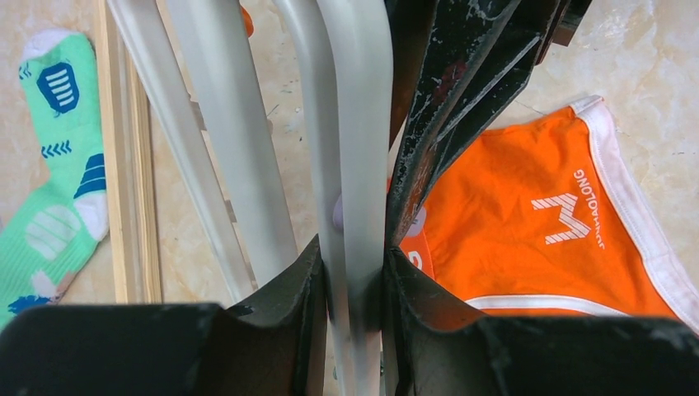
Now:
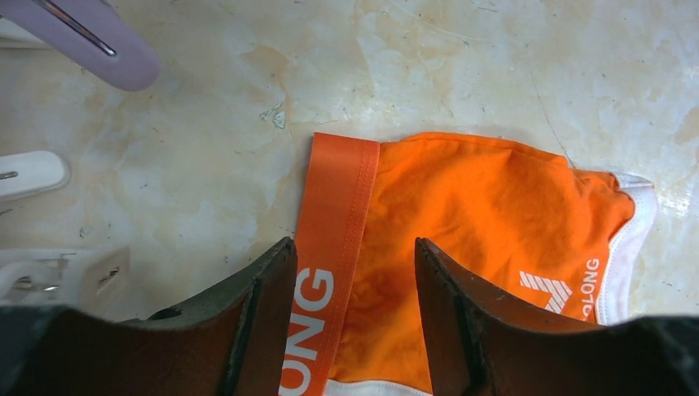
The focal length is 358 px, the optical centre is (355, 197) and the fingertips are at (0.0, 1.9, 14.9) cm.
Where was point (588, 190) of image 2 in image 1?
[543, 133]
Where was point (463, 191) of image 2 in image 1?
[467, 173]
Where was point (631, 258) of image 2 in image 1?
[616, 153]
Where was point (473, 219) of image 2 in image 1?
[481, 185]
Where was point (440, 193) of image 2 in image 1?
[453, 181]
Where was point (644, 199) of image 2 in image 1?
[595, 113]
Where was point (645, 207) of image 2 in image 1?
[599, 118]
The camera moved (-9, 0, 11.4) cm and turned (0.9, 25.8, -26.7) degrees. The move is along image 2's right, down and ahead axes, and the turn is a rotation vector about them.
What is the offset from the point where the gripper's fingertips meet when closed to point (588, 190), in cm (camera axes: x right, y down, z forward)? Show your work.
Same point in image 1: (543, 133)
Lens distortion: small
With the camera's turn undone = (543, 133) rotated by (-0.9, -25.8, 26.7) degrees = (378, 192)
Disparity in x = 378 - 588 = -210 px
Pixels from centre = 378 - 355 = 23 px
Depth = (focal length × move right - pixels from centre × move ahead) / disparity = (358 × (-9) - 23 × 11.4) / (-210) = (-3222 - 262.2) / (-210) = -3484.2 / (-210) = 16.6 cm
Right of the camera = (x - centre x) × depth / focal length = (588 - 355) × 16.6 / 358 = 10.8 cm
Down from the camera = (y - centre y) × depth / focal length = (190 - 197) × 16.6 / 358 = -0.3 cm
Offset = (right, down, depth) - fingertips = (10.8, -0.3, 16.6) - (0.0, 1.9, 14.9) = (10.8, -2.2, 1.7) cm
Would the fingertips close on that exact spot? no
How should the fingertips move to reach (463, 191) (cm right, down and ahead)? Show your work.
Same point in image 1: (467, 173)
Lens distortion: small
With the camera's turn undone = (467, 173) rotated by (-0.9, -25.8, 26.7) degrees = (305, 194)
Disparity in x = 305 - 463 = -158 px
Pixels from centre = 305 - 355 = -50 px
Depth = (focal length × move right - pixels from centre × move ahead) / disparity = (358 × (-9) - (-50) × 11.4) / (-158) = (-3222 - (-570)) / (-158) = -2652 / (-158) = 16.8 cm
Right of the camera = (x - centre x) × depth / focal length = (463 - 355) × 16.8 / 358 = 5.1 cm
Down from the camera = (y - centre y) × depth / focal length = (191 - 197) × 16.8 / 358 = -0.3 cm
Offset = (right, down, depth) - fingertips = (5.1, -0.3, 16.8) - (0.0, 1.9, 14.9) = (5.1, -2.2, 1.9) cm
Would the fingertips close on that exact spot? no
